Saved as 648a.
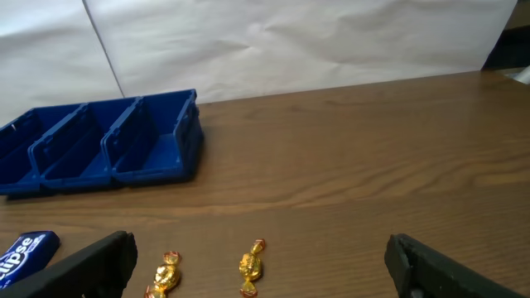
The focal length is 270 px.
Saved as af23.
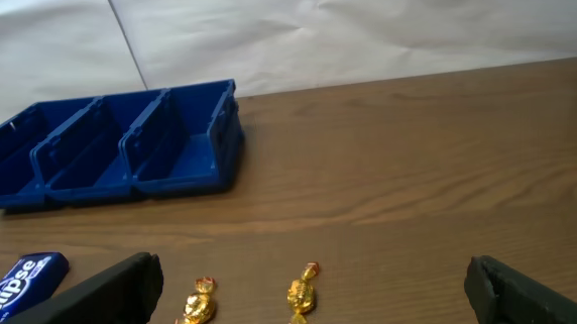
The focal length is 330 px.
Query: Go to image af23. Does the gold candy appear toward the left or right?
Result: Left
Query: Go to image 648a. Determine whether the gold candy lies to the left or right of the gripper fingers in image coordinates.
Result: Left
